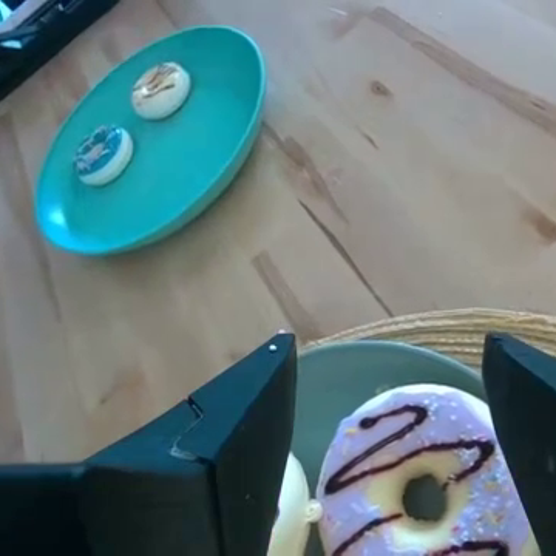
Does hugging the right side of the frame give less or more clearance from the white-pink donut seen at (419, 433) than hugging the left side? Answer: less
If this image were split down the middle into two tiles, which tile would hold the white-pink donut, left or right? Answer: right
